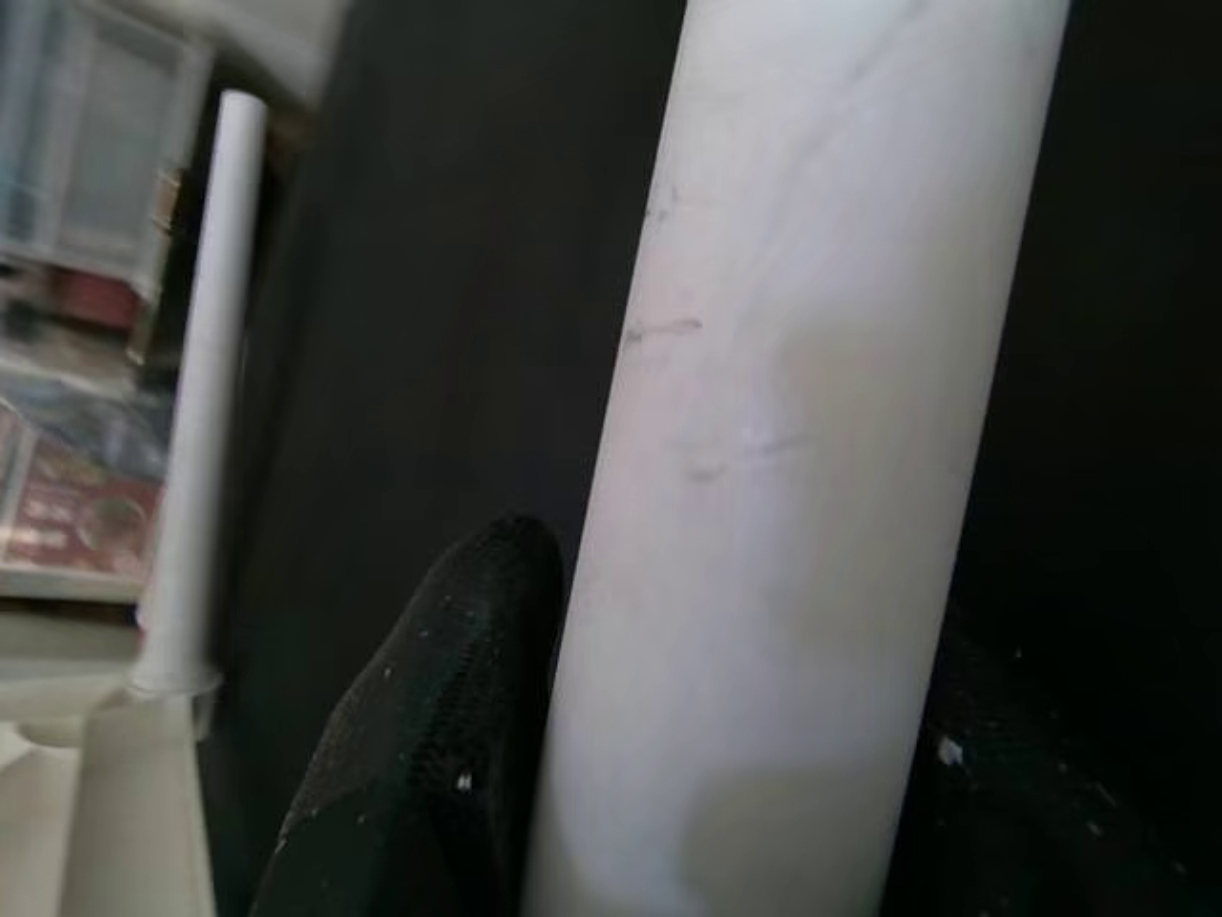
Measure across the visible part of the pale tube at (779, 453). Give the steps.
Real span ≈ 3.0 cm
Opposite edges: (605, 419), (967, 491)
Apparent span = √((967 − 605)² + (491 − 419)²) = 369 px
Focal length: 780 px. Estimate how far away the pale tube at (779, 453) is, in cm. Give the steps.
Distance from the camera = focal length × real span / apparent span = 780 × 3.0 / 369 = 6.3 cm
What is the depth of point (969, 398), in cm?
6.2
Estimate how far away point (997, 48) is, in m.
0.059
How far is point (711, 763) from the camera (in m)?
0.059
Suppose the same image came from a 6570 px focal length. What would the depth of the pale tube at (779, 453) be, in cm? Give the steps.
Distance from the camera = focal length × real span / apparent span = 6570 × 3.0 / 369 = 53.4 cm
